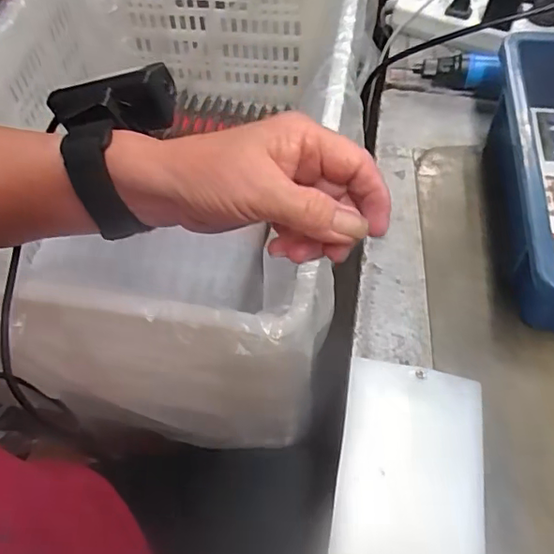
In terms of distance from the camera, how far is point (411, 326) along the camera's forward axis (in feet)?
1.422

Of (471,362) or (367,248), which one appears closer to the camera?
(471,362)

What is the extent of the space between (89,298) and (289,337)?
0.129 meters

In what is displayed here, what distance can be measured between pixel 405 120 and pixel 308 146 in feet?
1.100

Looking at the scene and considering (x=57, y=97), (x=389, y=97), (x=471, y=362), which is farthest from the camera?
(x=389, y=97)

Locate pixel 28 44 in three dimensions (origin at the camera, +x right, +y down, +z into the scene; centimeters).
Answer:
(-25.2, -23.5, 53.4)

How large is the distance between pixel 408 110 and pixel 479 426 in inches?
13.32

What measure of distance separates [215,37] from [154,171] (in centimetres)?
49.1

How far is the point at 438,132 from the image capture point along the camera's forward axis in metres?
0.554

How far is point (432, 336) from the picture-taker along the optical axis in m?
0.428

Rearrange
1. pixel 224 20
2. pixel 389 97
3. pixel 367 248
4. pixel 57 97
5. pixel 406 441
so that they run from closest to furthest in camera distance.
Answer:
pixel 57 97, pixel 406 441, pixel 367 248, pixel 389 97, pixel 224 20

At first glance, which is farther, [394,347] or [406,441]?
[394,347]

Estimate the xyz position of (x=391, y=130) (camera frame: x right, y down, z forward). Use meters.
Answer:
(0.114, -0.147, 0.556)

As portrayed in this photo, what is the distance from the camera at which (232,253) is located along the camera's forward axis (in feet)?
1.899

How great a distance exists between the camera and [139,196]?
0.277 meters

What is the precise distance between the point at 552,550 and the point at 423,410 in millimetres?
111

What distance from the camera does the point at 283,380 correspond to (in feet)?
1.244

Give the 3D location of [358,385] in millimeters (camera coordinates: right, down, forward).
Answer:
(59, 80, 394)

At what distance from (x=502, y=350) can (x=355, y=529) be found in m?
0.178

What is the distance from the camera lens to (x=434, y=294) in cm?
45.1

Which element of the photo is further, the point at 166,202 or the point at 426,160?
the point at 426,160

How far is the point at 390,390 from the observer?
392 mm

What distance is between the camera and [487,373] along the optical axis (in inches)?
16.05
